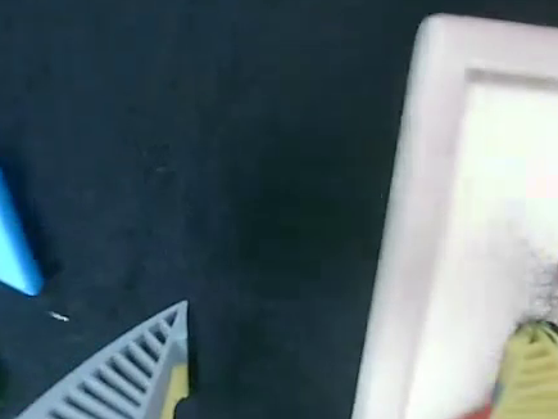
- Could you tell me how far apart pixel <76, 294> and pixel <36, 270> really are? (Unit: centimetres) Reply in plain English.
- From pixel <76, 294> to pixel <36, 270> it is 1.2 centimetres.
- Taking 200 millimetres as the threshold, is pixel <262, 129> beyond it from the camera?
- No
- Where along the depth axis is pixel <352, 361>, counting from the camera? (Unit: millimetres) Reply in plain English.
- Seen from the camera, pixel <352, 361> lies at a depth of 150 millimetres.
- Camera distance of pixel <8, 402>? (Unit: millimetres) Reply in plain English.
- The depth of pixel <8, 402> is 144 millimetres.
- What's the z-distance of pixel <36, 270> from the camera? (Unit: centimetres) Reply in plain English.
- Seen from the camera, pixel <36, 270> lies at a depth of 13.5 centimetres.
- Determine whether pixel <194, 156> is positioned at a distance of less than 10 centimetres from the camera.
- No
